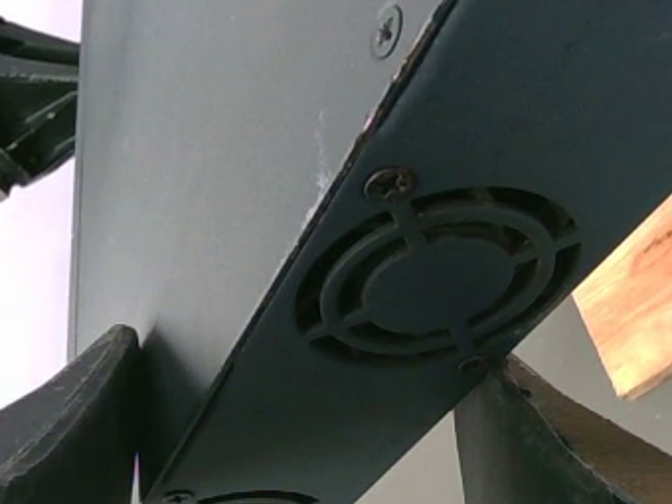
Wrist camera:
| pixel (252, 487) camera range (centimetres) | 14 |
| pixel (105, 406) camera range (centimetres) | 11 |
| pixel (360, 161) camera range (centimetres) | 8 |
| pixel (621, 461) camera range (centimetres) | 8 |
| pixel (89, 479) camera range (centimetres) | 10 |
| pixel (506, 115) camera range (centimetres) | 8 |
